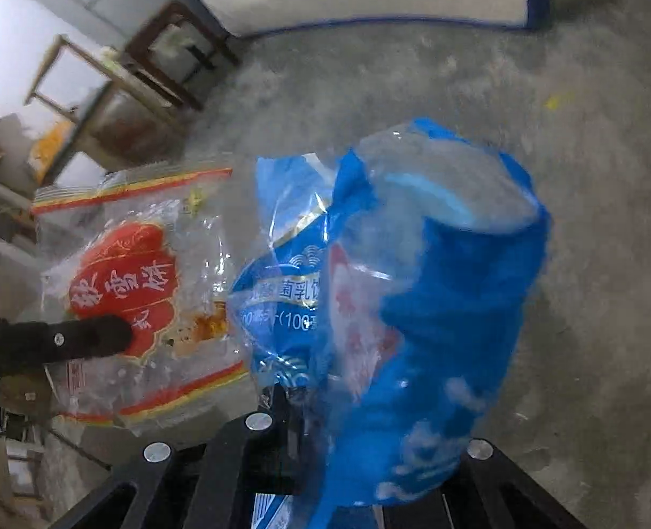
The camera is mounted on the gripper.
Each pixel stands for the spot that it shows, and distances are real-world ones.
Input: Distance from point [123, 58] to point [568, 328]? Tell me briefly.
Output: About 146.6 centimeters apart.
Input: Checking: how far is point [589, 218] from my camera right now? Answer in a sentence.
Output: I'd say 37.7 centimeters.
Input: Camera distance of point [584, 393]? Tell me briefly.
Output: Estimated at 30.6 centimeters.
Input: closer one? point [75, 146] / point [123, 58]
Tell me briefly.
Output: Should be point [75, 146].
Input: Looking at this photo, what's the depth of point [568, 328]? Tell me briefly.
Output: About 34.8 centimeters from the camera.
